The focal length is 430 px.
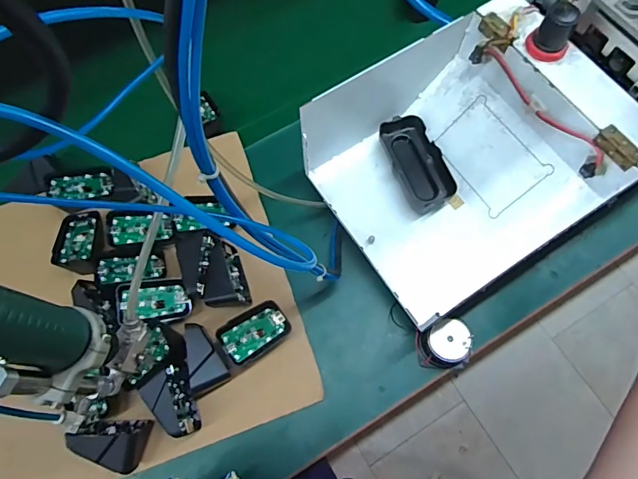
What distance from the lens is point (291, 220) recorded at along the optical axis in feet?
1.691

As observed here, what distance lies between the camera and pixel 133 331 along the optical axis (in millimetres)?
325

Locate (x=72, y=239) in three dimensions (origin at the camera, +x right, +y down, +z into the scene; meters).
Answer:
(-0.270, 0.000, 0.471)

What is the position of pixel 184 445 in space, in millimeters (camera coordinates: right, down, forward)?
(-132, 201, 421)

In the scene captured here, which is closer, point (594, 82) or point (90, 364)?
point (90, 364)

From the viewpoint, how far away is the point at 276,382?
445 mm

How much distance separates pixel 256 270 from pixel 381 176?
177 mm

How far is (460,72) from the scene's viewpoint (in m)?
0.463

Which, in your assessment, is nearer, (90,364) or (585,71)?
(90,364)

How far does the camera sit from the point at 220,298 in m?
0.441

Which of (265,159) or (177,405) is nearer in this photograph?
(177,405)

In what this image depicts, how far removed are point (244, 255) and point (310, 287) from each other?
84 millimetres

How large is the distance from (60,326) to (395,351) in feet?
1.053

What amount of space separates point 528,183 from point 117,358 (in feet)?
1.340

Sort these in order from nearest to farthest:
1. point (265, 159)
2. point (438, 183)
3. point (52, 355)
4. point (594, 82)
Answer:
point (52, 355) < point (594, 82) < point (438, 183) < point (265, 159)

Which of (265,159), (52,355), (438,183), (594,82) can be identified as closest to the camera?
(52,355)

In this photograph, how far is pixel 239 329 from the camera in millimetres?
433

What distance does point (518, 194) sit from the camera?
1.466 ft

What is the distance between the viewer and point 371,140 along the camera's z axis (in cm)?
50.5

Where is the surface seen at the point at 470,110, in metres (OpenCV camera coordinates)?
(0.164, -0.139, 0.464)

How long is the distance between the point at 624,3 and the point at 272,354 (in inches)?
17.78

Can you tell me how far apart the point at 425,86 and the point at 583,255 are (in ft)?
0.854

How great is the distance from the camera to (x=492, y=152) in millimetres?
458
